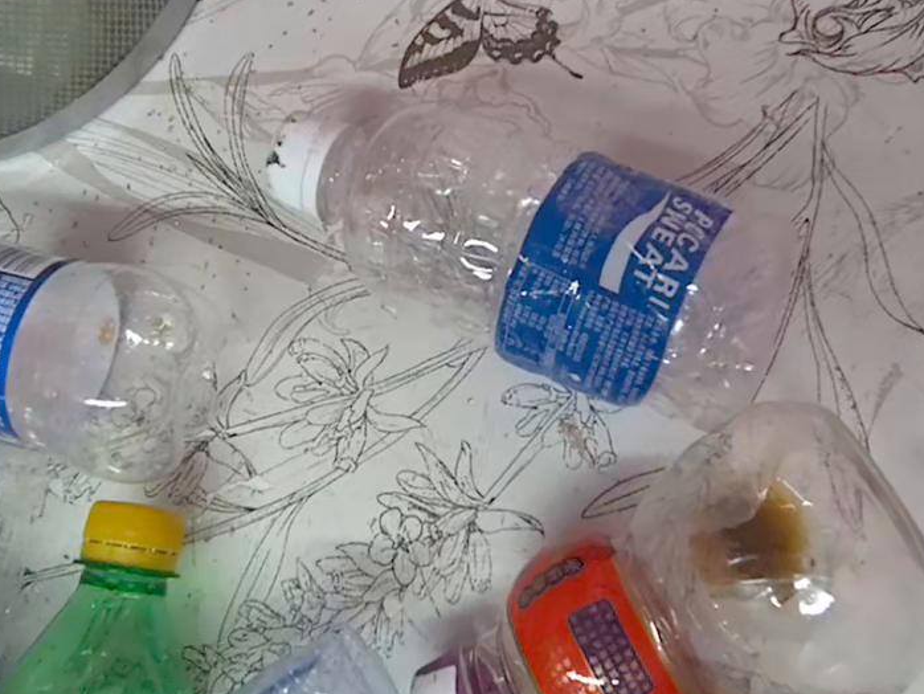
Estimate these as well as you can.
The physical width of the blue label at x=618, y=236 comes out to 5 centimetres.
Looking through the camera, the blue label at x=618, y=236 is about 25 centimetres away.
